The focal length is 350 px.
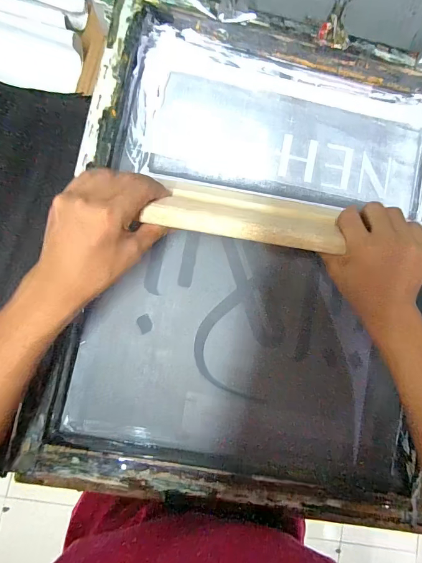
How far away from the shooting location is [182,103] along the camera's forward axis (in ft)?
1.46

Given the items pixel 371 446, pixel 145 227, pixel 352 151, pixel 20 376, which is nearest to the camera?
pixel 20 376

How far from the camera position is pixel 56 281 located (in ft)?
1.01

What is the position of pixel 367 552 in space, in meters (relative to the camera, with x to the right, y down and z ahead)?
(0.567, 0.980, 1.191)

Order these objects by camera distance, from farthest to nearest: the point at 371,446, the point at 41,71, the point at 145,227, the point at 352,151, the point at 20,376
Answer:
the point at 41,71 → the point at 352,151 → the point at 371,446 → the point at 145,227 → the point at 20,376

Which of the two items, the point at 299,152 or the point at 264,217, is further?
the point at 299,152

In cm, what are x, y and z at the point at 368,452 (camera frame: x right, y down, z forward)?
(18.4, 20.0, 38.7)

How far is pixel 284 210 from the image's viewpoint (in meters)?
0.37

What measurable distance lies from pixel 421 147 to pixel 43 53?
0.61m

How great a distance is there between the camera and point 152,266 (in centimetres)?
42.3

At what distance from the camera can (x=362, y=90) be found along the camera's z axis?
0.45 m

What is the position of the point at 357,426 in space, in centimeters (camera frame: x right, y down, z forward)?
(17.6, 17.3, 39.7)

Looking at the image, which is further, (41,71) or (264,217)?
(41,71)

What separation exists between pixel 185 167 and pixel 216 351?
230 mm

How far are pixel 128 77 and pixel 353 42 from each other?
0.28 meters

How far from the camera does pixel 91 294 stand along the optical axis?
0.32 m

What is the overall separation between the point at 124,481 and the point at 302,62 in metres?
0.53

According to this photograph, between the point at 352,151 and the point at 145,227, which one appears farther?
the point at 352,151

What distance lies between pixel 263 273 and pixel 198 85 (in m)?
0.25

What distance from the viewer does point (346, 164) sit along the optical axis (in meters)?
0.44

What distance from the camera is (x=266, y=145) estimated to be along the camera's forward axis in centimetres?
44.3

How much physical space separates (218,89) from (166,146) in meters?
0.10

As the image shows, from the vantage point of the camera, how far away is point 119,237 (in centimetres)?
31.2
